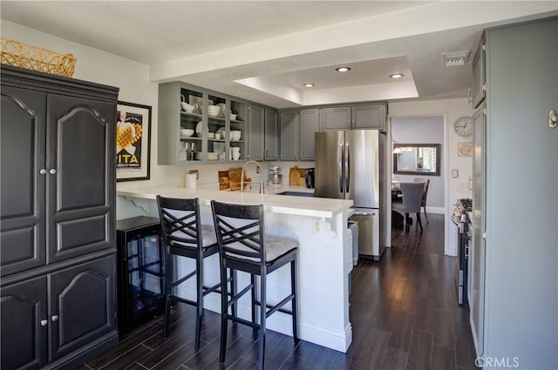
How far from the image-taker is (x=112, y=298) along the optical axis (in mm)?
2469

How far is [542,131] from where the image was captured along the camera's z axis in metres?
1.87

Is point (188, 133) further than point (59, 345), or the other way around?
point (188, 133)

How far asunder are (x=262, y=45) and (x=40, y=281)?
7.72 feet

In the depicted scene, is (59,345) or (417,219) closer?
(59,345)

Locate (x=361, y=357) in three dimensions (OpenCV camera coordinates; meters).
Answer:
(0.59, 1.23, 2.32)

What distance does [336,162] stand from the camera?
4.57m

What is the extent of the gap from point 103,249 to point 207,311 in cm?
114

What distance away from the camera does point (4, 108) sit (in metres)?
1.83

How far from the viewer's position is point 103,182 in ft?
7.77

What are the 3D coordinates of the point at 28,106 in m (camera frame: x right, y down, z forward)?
(-1.49, -0.46, 1.93)

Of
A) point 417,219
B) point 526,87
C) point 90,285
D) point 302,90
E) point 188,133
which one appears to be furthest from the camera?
point 417,219

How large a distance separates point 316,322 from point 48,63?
8.57ft

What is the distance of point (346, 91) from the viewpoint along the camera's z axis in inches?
194

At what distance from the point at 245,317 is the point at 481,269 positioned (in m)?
1.88

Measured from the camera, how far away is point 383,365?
2.23m

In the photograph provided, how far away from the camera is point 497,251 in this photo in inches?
79.0

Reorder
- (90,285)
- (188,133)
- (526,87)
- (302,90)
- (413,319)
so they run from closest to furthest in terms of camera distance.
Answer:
(526,87) < (90,285) < (413,319) < (188,133) < (302,90)

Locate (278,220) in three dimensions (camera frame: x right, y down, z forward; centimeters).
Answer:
(0, 29, 265)

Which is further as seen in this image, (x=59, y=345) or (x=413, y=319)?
(x=413, y=319)

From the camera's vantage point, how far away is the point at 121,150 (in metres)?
3.16

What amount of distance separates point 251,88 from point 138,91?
1.28m

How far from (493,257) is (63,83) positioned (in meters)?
2.92
